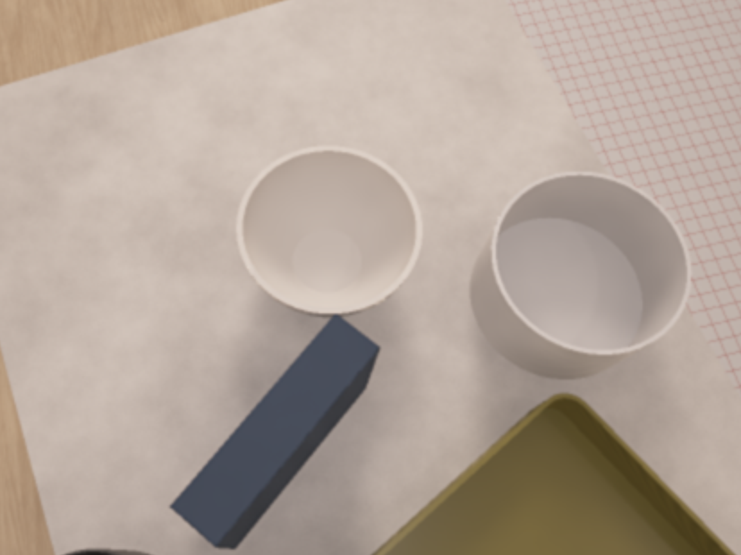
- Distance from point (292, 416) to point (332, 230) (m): 0.16
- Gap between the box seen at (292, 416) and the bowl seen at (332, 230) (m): 0.01
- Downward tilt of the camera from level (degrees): 67
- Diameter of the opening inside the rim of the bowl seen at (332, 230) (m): 0.10
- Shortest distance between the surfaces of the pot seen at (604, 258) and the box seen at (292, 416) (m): 0.08
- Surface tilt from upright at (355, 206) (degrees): 39
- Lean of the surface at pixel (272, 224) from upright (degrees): 36
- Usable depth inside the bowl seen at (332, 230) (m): 0.05
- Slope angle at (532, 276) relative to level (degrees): 0
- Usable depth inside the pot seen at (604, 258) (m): 0.05
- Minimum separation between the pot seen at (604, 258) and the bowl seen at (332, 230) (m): 0.04
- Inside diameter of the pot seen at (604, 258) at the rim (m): 0.10
